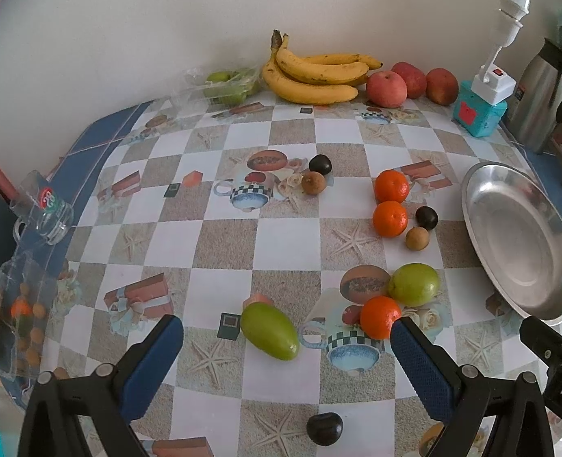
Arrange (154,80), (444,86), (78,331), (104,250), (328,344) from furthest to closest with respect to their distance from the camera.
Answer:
(154,80)
(444,86)
(104,250)
(78,331)
(328,344)

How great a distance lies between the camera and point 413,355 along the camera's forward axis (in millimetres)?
79

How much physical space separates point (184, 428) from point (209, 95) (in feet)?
1.617

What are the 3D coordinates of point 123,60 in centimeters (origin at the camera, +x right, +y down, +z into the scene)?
(-39.3, -43.0, 42.7)

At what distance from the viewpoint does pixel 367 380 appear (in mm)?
176

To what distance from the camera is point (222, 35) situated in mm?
407

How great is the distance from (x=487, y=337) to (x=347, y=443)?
0.174m

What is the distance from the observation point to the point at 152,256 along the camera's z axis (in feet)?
0.874

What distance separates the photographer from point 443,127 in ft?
1.127

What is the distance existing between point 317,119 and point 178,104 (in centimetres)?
30.0

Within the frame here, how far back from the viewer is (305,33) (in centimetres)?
39.7

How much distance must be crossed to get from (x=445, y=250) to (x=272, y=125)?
0.299 metres

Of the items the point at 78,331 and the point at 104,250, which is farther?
the point at 104,250

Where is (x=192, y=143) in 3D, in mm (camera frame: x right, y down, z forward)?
(-142, -137, 367)

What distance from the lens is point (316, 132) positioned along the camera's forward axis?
34.5 centimetres

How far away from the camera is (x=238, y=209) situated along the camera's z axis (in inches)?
11.34

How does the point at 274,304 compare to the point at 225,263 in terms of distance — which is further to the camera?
the point at 225,263

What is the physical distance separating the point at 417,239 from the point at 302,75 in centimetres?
31.9

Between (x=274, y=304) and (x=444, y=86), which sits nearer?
(x=274, y=304)

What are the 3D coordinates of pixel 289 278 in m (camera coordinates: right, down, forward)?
(0.008, 0.048, 0.236)

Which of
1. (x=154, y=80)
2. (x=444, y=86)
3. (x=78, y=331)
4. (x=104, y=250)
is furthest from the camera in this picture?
(x=154, y=80)

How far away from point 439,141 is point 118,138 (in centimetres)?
62.1

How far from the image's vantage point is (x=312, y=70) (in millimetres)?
355
